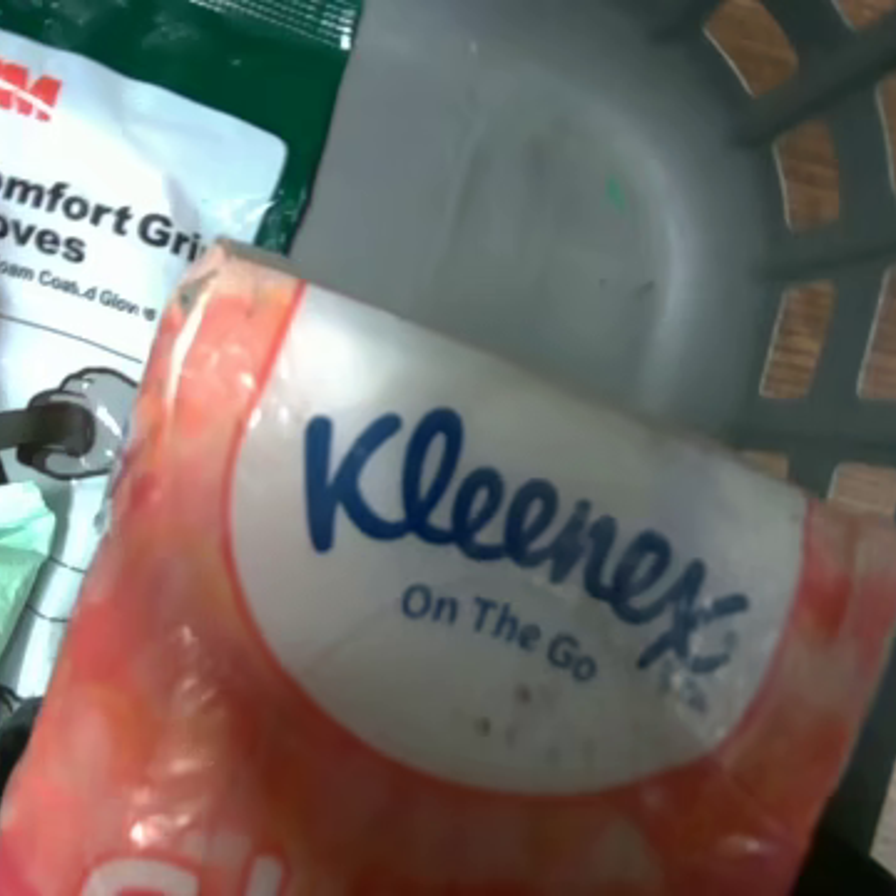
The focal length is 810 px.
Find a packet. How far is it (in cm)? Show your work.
Position in the image: (474, 658)
Edges: (95, 565), (819, 807)
Apparent size = √((819 - 95)² + (807 - 565)²) = 763 px
True size ≈ 5.7 cm
Depth = focal length × true size / apparent size = 810 × 5.7 / 763 = 6.1 cm
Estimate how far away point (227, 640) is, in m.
0.057
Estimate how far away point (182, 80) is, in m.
0.142
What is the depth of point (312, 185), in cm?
15.0
